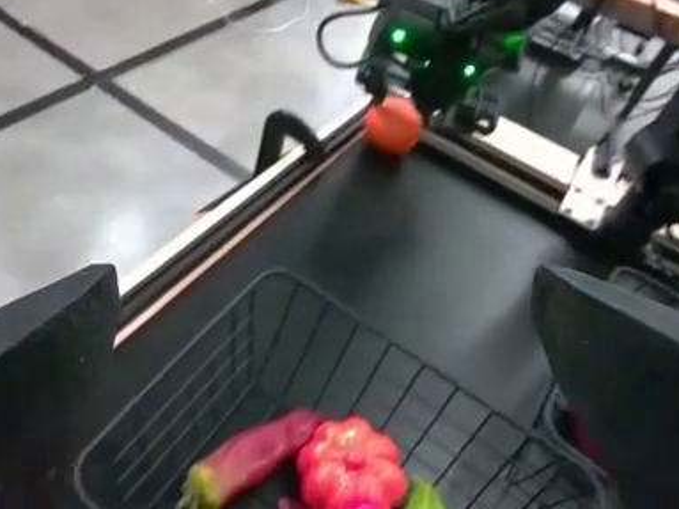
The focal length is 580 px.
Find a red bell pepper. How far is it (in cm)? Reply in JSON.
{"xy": [350, 462], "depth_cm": 42.3}
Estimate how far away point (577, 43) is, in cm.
284.7
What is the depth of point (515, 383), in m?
0.57
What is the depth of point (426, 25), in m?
0.58
